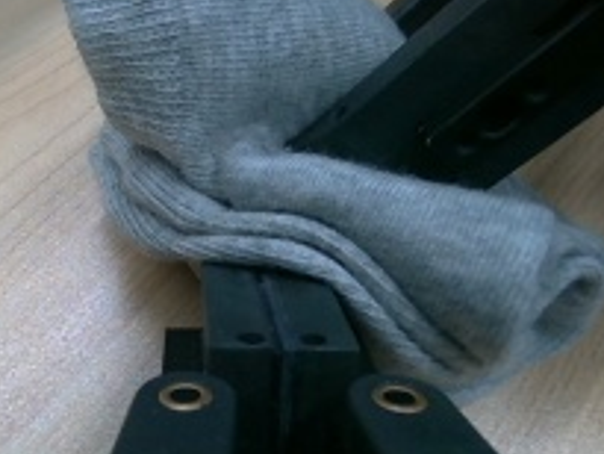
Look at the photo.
Q1. Is distance camera to the spot at column 81, row 349 smaller than 30 centimeters? (yes/no)
A1. yes

Q2. i need the depth for the spot at column 581, row 343
[centimeters] Just the number.
A2. 12.3

Q3. The spot at column 340, row 305 is how far from the spot at column 81, row 349, in centimeters? Just the number.
A3. 4.9

Q4. Distance, the spot at column 75, row 142 to the spot at column 581, row 343, in centimeters? Just the number.
A4. 10.5

Q5. Estimate the distance between the camera and the spot at column 340, row 305. [centimeters] Just the number.
A5. 8.5

Q6. Which is farther away in this picture, the spot at column 490, row 122 or the spot at column 75, row 142?
A6. spot at column 75, row 142

